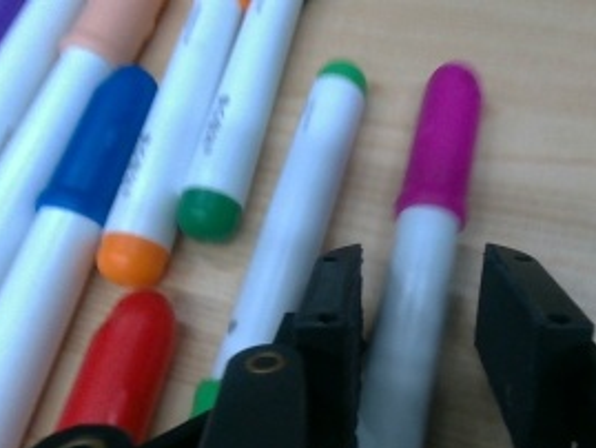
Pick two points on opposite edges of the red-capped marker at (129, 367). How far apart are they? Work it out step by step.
Real size: about 1.6 cm
Edge pixels: (87, 353), (162, 379)
Apparent size = sqrt((162 - 87)^2 + (379 - 353)^2) = 79 px
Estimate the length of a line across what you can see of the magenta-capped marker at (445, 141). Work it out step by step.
Real size: about 1.5 cm
Edge pixels: (416, 136), (473, 146)
Apparent size = sqrt((473 - 416)^2 + (146 - 136)^2) = 58 px
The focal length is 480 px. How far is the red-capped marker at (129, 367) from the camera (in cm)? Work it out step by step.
Depth = focal length * real size / apparent size = 480 * 1.6 / 79 = 9.7 cm
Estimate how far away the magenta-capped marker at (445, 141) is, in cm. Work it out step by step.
Depth = focal length * real size / apparent size = 480 * 1.5 / 58 = 12.4 cm
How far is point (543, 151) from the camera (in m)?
0.13
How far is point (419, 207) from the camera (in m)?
0.11
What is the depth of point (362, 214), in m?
0.12
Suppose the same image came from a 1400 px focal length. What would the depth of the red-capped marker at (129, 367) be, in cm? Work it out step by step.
Depth = focal length * real size / apparent size = 1400 * 1.6 / 79 = 28.4 cm
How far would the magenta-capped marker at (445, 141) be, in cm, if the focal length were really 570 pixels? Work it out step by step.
Depth = focal length * real size / apparent size = 570 * 1.5 / 58 = 14.7 cm
